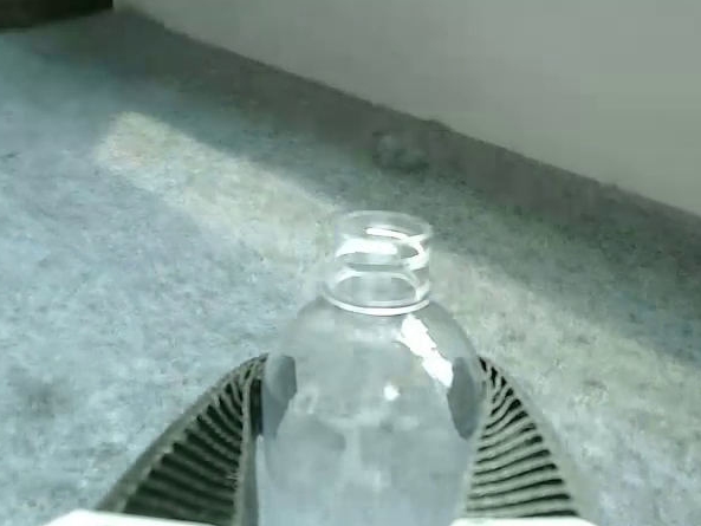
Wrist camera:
<question>Give me the range from the camera to point (512, 346).
1) 264 millimetres
2) 184 millimetres
3) 380 millimetres</question>
<answer>1)</answer>
<question>Range to point (616, 202)?
1) 382 millimetres
2) 626 millimetres</question>
<answer>1)</answer>
<question>Tell me how far into the scene point (57, 170) sits, measured from the camera.
1) 146 millimetres
2) 363 millimetres
3) 93 millimetres
4) 231 millimetres</question>
<answer>2)</answer>
<question>What's the camera's distance to point (37, 449)?
1) 292 millimetres
2) 204 millimetres</question>
<answer>2)</answer>
